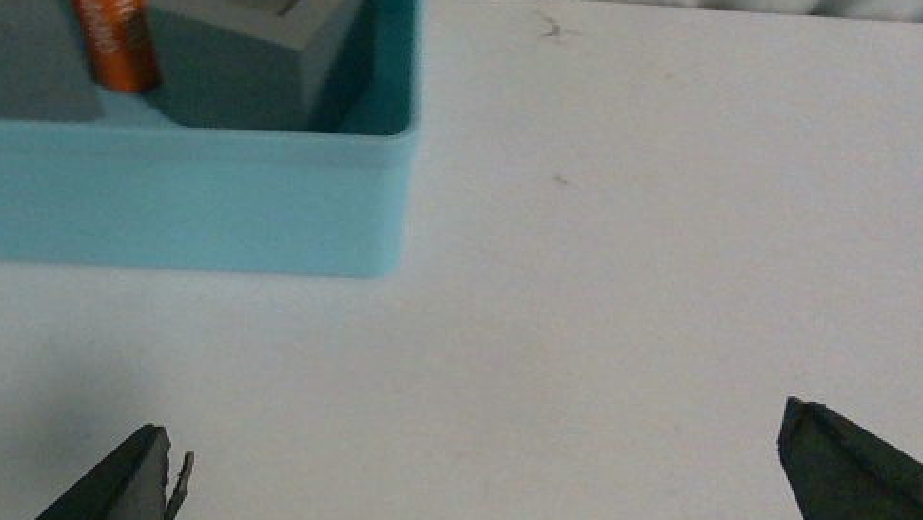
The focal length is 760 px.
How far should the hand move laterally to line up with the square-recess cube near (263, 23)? left by 6.8 centimetres
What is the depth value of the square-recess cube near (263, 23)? about 36.3 centimetres
